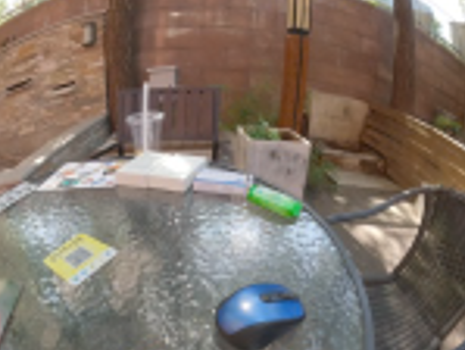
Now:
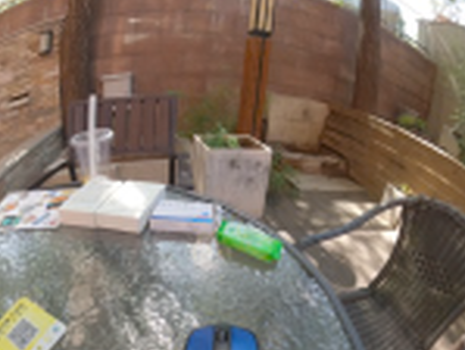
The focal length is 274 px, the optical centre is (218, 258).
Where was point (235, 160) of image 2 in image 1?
[275, 152]
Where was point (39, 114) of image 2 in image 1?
[84, 102]
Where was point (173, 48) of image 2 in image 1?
[216, 43]
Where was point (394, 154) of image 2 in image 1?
[430, 155]
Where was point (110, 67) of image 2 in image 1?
[155, 60]
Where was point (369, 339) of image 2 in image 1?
[389, 320]
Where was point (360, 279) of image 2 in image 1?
[388, 270]
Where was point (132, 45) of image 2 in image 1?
[175, 39]
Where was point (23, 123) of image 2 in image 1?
[68, 110]
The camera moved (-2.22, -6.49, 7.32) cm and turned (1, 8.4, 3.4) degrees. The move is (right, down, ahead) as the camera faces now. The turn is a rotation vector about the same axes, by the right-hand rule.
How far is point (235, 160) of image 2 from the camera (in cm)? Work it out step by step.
Match in image 1: (275, 152)
Lens distortion: too large to triangulate
Estimated depth ≈ 155.5 cm
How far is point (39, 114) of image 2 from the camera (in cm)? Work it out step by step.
Match in image 1: (84, 102)
Lens distortion: too large to triangulate
Estimated depth ≈ 221.9 cm
